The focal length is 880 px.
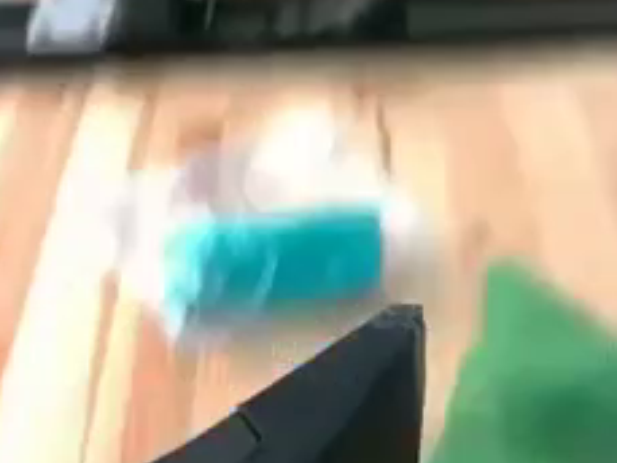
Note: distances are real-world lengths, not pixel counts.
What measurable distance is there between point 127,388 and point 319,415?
0.368 m

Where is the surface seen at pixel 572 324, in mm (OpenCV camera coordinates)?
(124, 44, 399)

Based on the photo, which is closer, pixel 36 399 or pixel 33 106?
pixel 36 399

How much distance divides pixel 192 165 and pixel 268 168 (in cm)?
4.5

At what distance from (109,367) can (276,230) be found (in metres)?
0.100

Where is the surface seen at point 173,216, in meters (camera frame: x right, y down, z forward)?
(-0.070, -0.009, 0.497)

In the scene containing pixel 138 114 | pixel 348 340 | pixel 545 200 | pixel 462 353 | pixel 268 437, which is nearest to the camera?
pixel 268 437

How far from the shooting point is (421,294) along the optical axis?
0.448m

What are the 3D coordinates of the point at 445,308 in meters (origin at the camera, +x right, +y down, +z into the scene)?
(0.070, 0.039, 0.440)

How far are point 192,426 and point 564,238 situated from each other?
0.697ft

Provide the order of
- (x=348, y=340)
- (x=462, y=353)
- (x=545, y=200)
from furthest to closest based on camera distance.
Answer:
(x=545, y=200) > (x=462, y=353) > (x=348, y=340)

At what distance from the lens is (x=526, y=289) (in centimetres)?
42.3

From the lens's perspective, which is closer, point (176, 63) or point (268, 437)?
point (268, 437)

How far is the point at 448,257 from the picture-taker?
464 millimetres

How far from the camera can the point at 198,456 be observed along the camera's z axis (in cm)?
6.9

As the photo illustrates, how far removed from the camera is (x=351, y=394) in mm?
78

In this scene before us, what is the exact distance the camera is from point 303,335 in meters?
0.437

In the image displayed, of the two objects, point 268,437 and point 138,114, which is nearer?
point 268,437

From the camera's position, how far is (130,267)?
482 mm

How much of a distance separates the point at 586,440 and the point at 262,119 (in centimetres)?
29.9

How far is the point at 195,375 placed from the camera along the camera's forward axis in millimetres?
429

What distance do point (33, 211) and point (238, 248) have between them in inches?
6.09

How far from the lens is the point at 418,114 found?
553 mm
